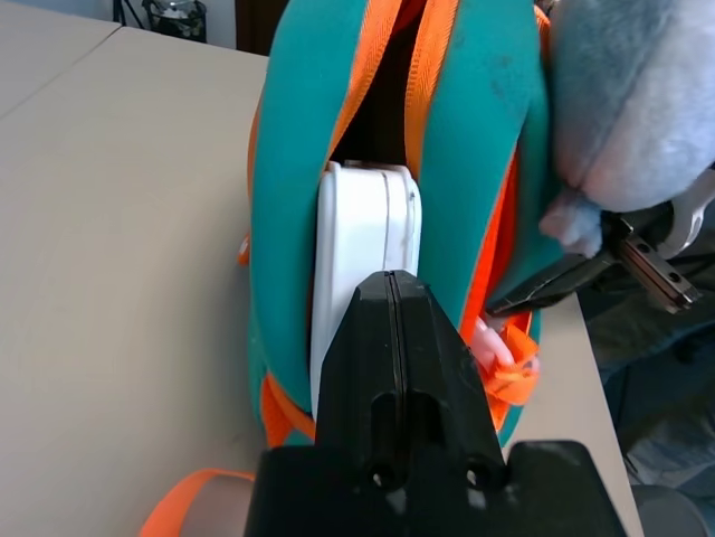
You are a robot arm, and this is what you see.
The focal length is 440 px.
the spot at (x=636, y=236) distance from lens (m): 0.222
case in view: yes
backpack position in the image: (x=286, y=167)
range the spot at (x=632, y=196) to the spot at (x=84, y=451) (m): 0.294
